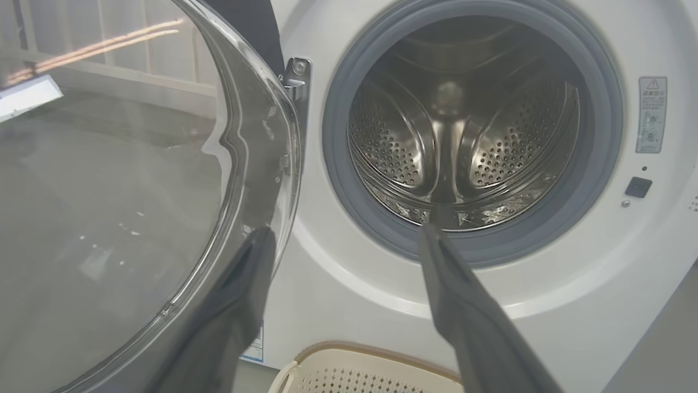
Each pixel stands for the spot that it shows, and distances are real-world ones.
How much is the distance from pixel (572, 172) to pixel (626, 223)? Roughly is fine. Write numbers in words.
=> Eight centimetres.
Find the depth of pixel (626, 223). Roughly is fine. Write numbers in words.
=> Forty centimetres.
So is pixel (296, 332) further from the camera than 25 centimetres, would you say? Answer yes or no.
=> Yes.
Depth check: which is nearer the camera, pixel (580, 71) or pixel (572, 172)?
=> Pixel (580, 71).
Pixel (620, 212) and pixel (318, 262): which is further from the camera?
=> Pixel (318, 262).
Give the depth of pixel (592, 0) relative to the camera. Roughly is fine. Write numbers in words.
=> Thirty-one centimetres.
